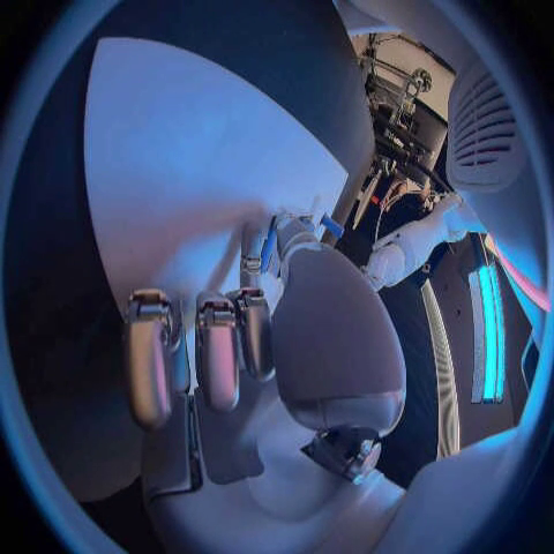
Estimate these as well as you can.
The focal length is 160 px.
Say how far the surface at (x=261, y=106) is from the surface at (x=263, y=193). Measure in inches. About 2.2 inches apart.
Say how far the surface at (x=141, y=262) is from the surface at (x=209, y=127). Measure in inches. About 2.6 inches apart.
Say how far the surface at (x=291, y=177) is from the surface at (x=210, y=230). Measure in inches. About 3.5 inches apart.
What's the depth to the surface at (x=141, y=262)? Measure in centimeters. I'd say 6.5 centimeters.
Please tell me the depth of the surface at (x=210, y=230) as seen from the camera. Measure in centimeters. It's roughly 9.7 centimeters from the lens.
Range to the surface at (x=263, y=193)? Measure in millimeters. Roughly 121 millimeters from the viewpoint.
